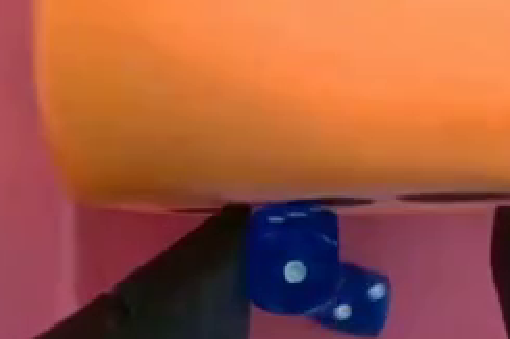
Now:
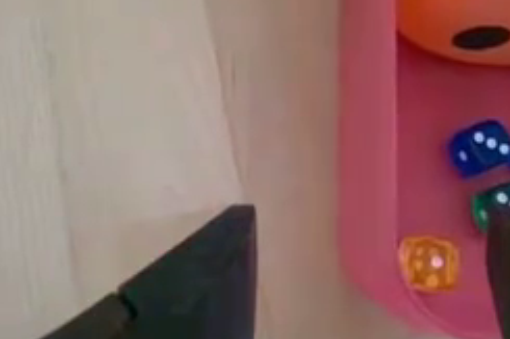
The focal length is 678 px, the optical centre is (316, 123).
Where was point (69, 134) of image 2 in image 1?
out of view
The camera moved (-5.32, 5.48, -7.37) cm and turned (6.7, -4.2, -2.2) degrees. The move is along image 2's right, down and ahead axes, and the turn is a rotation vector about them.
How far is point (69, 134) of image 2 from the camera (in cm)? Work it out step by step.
In image 1: out of view, so can't triangulate
Depth: about 18.5 cm
